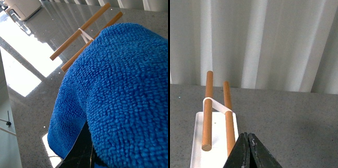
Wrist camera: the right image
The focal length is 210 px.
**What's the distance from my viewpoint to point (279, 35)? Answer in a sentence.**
I'd estimate 66.0 centimetres.

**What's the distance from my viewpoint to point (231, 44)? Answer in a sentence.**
I'd estimate 65.2 centimetres.

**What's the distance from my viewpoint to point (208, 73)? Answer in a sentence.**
I'd estimate 47.4 centimetres.

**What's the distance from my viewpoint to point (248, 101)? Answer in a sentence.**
I'd estimate 65.3 centimetres.

